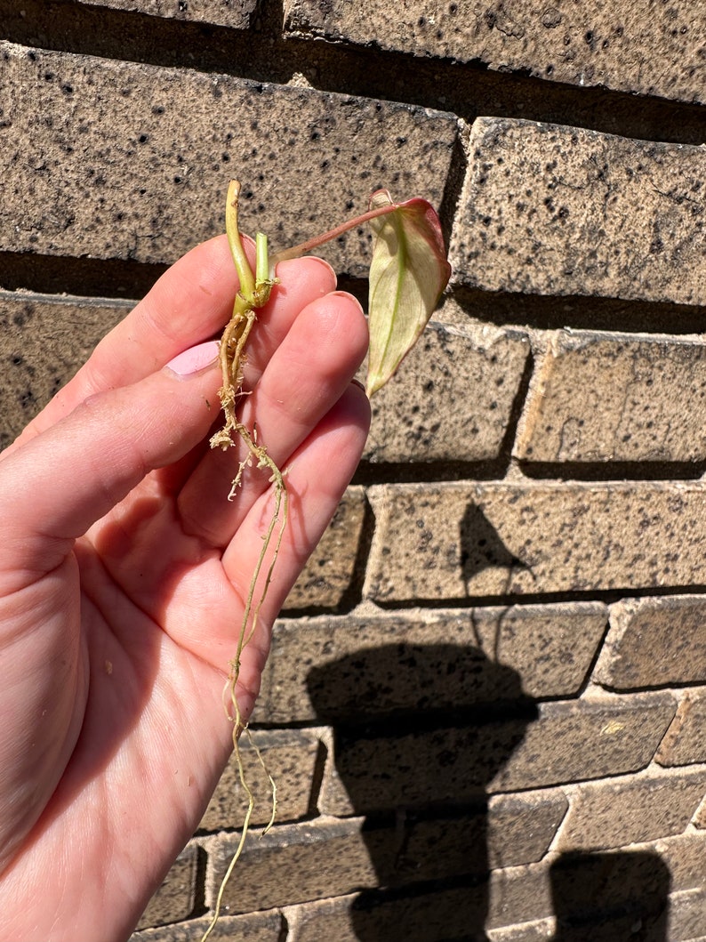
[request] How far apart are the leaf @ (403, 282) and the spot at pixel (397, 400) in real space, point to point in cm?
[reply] about 5.6 cm
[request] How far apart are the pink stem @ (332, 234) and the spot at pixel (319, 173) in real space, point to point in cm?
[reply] about 4.5 cm
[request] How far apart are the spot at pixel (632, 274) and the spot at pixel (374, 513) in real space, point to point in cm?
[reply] about 10.3 cm
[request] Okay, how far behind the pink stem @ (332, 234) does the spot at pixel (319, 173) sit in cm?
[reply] about 3.8 cm
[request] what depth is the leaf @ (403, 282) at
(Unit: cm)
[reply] about 22.8 cm
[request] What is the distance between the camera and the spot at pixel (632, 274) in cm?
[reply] about 28.4 cm
